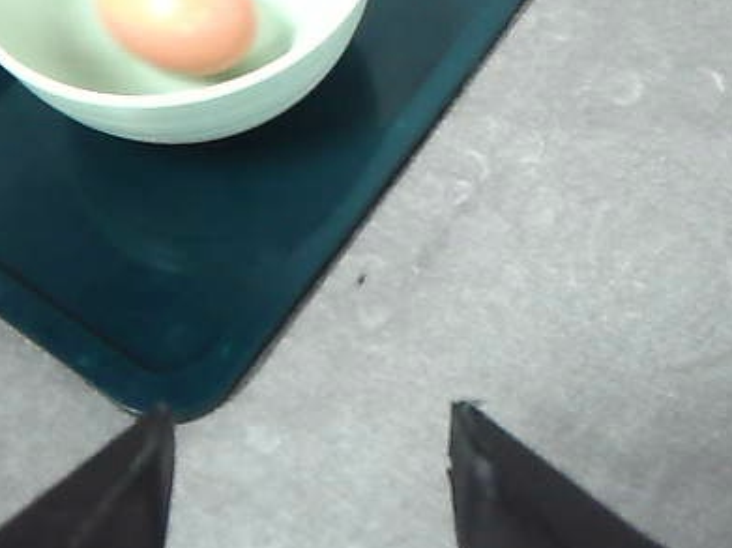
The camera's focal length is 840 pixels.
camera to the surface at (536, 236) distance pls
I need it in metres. Approx. 0.279 metres.
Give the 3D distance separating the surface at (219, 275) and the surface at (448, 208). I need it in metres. Approx. 0.079 metres.
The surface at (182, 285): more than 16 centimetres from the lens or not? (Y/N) Y.
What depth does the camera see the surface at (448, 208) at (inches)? Approx. 11.2 inches.
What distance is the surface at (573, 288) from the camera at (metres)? Approx. 0.271 metres.
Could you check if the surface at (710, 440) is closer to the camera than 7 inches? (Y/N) N.
